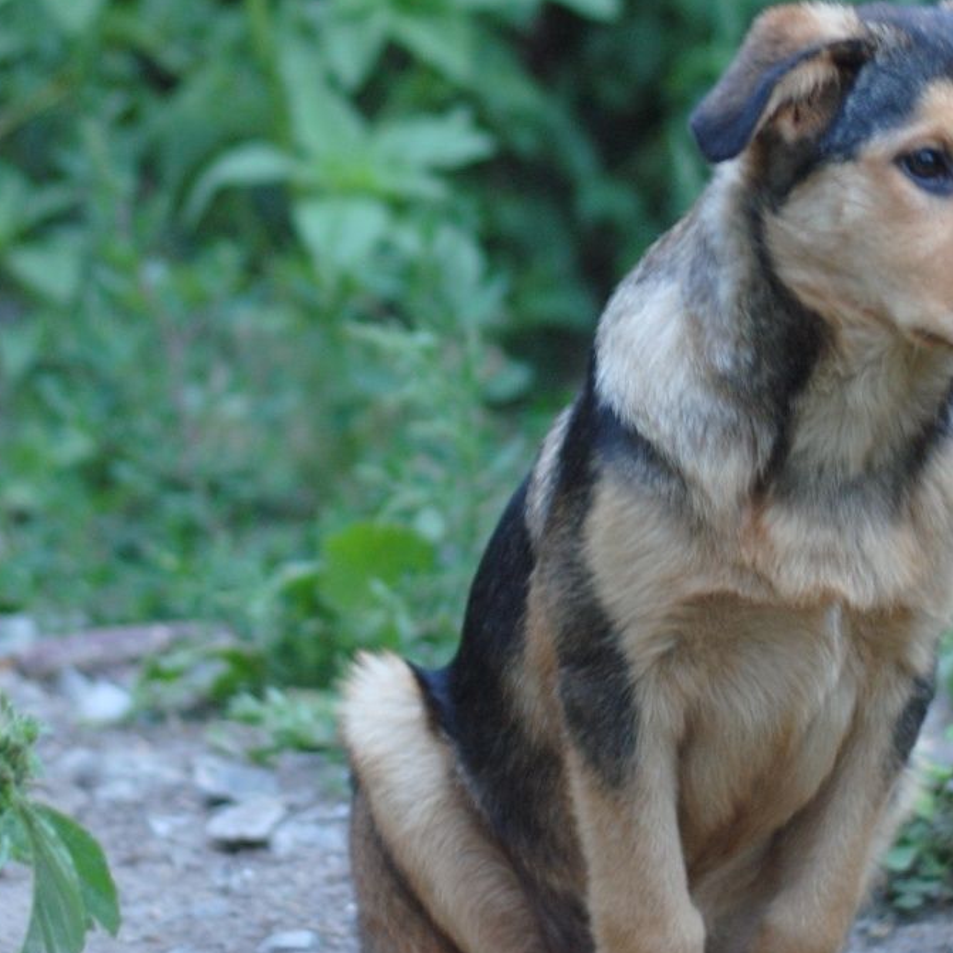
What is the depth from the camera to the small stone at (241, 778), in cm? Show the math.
Opposite edges: (193, 782), (274, 775)
Physical size parallel to the image plane ≈ 14.2 cm
Size in the image = √((274 - 193)² + (782 - 775)²) = 81 px
Focal length ≈ 2560 px
Distance from the camera = focal length · physical size / size in the image = 2560 · 14.2 / 81 = 448.8 cm
